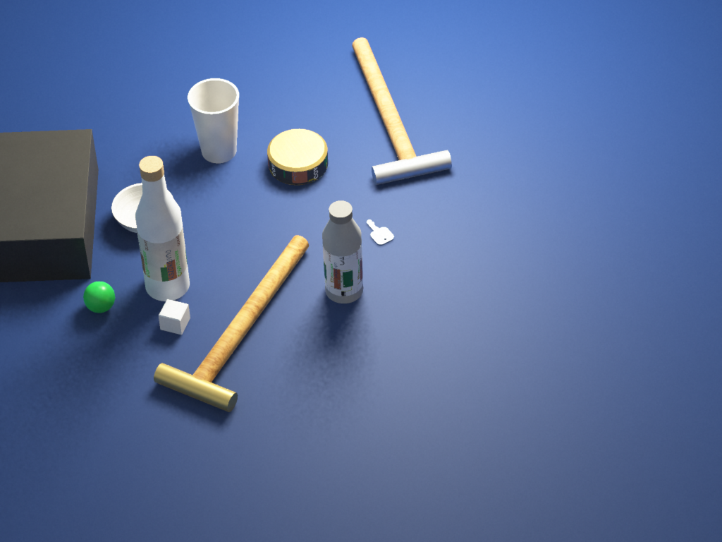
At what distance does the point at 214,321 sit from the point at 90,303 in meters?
0.17

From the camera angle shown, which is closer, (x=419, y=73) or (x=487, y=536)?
(x=487, y=536)

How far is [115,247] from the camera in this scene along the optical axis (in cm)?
301.2

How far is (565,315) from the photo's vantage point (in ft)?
9.55

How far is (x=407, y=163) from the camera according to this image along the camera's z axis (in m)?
3.07

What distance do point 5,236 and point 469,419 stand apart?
66.6cm

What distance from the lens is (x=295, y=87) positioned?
3.22 meters

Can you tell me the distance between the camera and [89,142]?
3033 millimetres

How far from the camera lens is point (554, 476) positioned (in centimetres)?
273.3

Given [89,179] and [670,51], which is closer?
[89,179]

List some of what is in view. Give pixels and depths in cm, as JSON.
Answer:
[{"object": "cup", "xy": [216, 118], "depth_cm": 303.6}, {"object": "bottle", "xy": [161, 235], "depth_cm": 284.8}]

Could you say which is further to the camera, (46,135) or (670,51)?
(670,51)

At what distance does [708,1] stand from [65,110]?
0.98 metres

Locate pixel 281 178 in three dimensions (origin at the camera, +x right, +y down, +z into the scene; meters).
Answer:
(-0.111, -0.129, 3.076)

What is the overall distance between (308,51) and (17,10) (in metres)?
0.46

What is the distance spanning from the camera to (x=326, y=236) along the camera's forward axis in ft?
9.37

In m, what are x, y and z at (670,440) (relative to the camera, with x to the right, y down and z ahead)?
(0.391, 0.214, 2.766)

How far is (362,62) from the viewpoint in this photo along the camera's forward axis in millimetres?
3217
